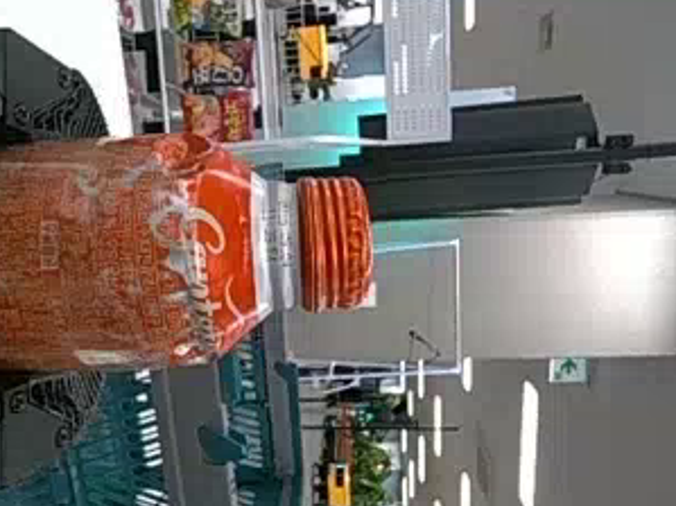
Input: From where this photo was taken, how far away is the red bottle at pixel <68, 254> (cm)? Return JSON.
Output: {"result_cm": 12.1}
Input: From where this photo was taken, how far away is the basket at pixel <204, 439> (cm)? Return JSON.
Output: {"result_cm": 32.4}
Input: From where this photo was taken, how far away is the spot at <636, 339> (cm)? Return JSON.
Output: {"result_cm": 241.0}
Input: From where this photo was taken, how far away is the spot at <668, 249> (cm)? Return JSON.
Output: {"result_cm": 232.6}
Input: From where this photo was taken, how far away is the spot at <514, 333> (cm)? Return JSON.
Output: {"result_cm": 241.8}
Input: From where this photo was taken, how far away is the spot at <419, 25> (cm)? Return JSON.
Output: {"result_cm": 148.0}
